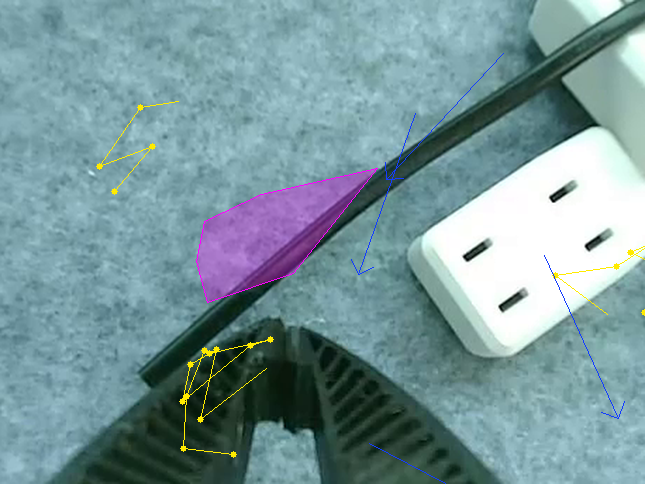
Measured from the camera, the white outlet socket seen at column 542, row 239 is 12.1 centimetres away.
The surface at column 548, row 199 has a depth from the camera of 12.3 centimetres.
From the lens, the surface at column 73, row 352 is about 13.2 centimetres away.
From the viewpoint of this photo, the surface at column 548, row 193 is 12.3 centimetres away.
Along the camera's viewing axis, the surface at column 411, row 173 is 12.8 centimetres out.
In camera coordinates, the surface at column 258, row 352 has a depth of 11.3 centimetres.
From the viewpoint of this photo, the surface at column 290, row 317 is 13.5 centimetres away.
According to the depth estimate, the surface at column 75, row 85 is 13.8 centimetres from the camera.
